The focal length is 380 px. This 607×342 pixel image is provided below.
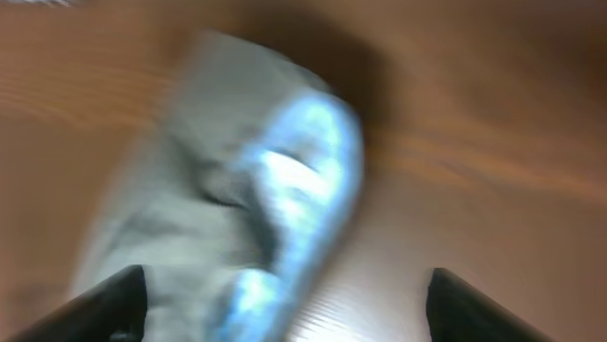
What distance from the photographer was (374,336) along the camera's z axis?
298mm

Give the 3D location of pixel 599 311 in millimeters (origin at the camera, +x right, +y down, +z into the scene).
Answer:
(190, 90, 251)

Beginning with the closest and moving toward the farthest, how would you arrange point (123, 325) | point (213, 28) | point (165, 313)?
point (123, 325) < point (165, 313) < point (213, 28)

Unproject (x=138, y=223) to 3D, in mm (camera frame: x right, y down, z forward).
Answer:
(-136, 43, 304)

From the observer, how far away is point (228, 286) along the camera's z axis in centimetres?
28.8

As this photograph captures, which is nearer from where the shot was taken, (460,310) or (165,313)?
(460,310)

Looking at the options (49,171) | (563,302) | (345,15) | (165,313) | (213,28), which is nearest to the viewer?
(563,302)

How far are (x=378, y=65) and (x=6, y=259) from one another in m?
0.506

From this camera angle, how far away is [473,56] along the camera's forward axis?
0.291 meters

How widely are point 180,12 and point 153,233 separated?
247 millimetres

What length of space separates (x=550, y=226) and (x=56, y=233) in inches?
19.52

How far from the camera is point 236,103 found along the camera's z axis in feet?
0.989

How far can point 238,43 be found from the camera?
1.077 feet

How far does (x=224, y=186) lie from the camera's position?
295 mm

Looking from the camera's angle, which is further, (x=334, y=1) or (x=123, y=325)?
(x=334, y=1)

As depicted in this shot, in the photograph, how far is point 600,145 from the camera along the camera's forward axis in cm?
25.8

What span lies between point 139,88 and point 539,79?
1.246ft

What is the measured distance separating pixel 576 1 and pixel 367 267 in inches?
9.70

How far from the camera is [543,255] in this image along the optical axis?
264mm

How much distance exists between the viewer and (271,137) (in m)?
0.281

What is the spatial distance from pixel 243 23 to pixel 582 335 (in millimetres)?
368

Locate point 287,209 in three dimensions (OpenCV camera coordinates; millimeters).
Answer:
(-12, 28, 274)
